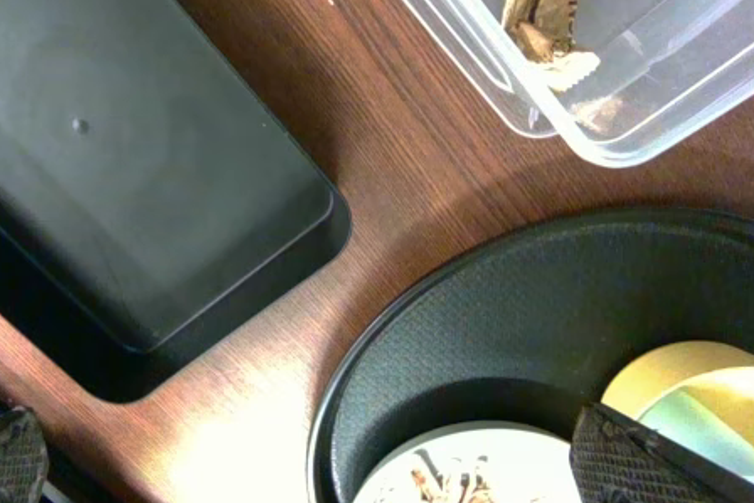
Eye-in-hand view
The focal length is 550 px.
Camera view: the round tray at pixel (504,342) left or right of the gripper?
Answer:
right
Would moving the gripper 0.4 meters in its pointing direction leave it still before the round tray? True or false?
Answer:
false
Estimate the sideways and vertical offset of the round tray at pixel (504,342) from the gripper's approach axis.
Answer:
right: 0.116 meters, then down: 0.127 meters
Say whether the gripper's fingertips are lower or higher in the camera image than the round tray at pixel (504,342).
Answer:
lower
